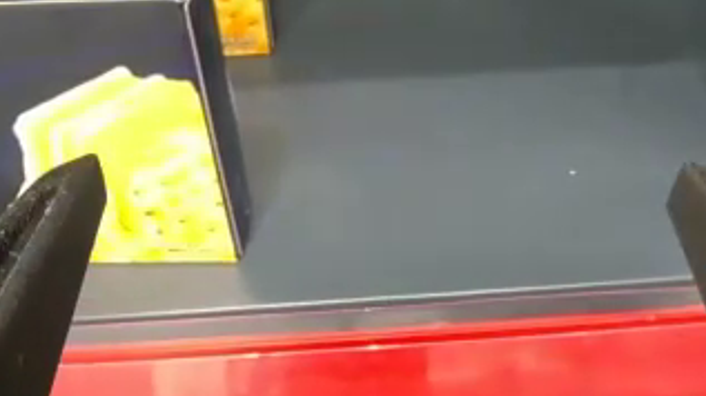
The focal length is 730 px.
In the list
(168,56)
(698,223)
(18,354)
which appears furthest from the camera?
(168,56)

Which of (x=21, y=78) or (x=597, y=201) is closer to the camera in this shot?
(x=21, y=78)

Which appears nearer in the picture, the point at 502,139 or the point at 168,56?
the point at 168,56

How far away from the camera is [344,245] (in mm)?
259

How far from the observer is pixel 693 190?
0.388 ft

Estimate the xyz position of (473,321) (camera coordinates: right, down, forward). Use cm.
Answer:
(4.0, 4.2, 24.5)

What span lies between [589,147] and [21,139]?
0.208 metres

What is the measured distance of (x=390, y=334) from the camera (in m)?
0.245

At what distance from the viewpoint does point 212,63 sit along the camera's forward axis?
217 mm

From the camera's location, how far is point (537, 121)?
302 mm

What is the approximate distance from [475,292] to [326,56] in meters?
0.142

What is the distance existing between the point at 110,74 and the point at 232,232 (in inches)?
2.69

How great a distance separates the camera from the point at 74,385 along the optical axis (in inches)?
9.69

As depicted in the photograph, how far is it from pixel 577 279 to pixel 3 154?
0.191 metres

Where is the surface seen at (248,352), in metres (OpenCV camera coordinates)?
(-0.035, 0.052, 0.243)

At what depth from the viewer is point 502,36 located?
0.343 meters

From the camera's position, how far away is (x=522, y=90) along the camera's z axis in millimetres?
316

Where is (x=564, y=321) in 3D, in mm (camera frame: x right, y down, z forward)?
(71, 42, 244)

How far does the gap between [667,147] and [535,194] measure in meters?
0.061

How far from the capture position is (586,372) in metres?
0.249

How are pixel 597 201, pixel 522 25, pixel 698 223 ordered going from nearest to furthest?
pixel 698 223
pixel 597 201
pixel 522 25

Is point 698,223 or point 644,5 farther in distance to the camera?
point 644,5

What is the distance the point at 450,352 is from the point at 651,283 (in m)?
0.071
